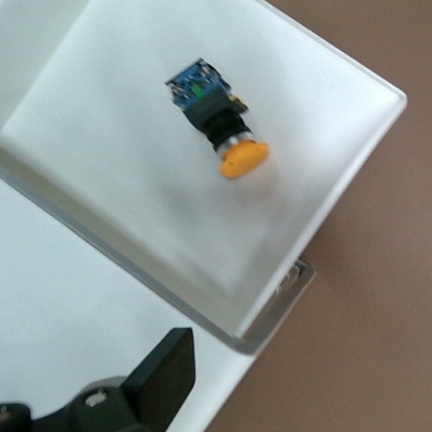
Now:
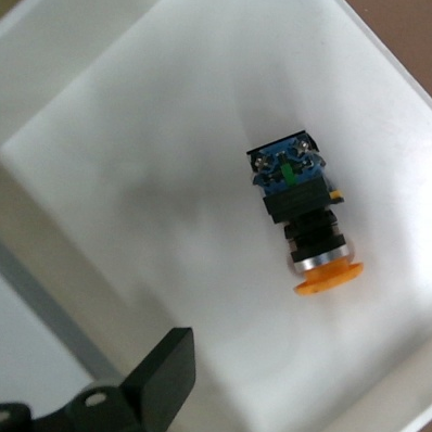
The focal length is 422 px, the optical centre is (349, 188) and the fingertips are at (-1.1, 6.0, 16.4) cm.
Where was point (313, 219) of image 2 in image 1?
[221, 118]
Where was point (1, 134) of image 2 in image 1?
[0, 120]
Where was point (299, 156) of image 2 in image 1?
[202, 77]
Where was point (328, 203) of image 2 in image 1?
[229, 104]
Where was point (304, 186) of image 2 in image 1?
[209, 95]
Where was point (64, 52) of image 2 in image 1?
[30, 47]
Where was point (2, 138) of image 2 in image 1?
[1, 124]
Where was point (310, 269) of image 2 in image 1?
[226, 152]
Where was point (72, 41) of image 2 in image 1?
[34, 37]
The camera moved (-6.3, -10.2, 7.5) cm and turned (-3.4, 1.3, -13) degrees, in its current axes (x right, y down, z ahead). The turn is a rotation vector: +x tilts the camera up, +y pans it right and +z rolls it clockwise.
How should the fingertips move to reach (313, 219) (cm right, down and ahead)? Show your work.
Match in image 1: (221, 118)
Lens distortion: small
Without the rotation = (221, 118) rotated by (3.4, -1.3, 13) degrees = (231, 63)
Shift in y = 63 - 219 = -156 px
Pixels from centre = 63 - 188 = -125 px
Depth = (focal length * move down - pixels from centre * move ahead) / shift = (422 * (-10.2) - (-125) * 7.5) / (-156) = (-4304.4 - (-937.5)) / (-156) = -3366.9 / (-156) = 21.6 cm
Right of the camera = (x - centre x) * depth / focal length = (313 - 349) * 21.6 / 422 = -1.8 cm
Down from the camera = (y - centre y) * depth / focal length = (219 - 188) * 21.6 / 422 = 1.6 cm
From the fingertips = (right, down, depth) - fingertips = (-1.8, 1.6, 21.6) - (-1.1, 6.0, 16.4) = (-0.7, -4.4, 5.2) cm
Between the fingers? no
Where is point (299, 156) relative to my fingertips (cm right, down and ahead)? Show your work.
Match in image 1: (202, 77)
Lens distortion: small
Without the rotation = (202, 77) rotated by (3.4, -1.3, 13) degrees = (221, 17)
Shift in y = 17 - 156 = -139 px
Pixels from centre = 17 - 188 = -171 px
Depth = (focal length * move down - pixels from centre * move ahead) / shift = (422 * (-10.2) - (-171) * 7.5) / (-139) = (-4304.4 - (-1282.5)) / (-139) = -3021.9 / (-139) = 21.7 cm
Right of the camera = (x - centre x) * depth / focal length = (299 - 349) * 21.7 / 422 = -2.6 cm
Down from the camera = (y - centre y) * depth / focal length = (156 - 188) * 21.7 / 422 = -1.6 cm
From the fingertips = (right, down, depth) - fingertips = (-2.6, -1.6, 21.7) - (-1.1, 6.0, 16.4) = (-1.5, -7.6, 5.3) cm
Between the fingers? no
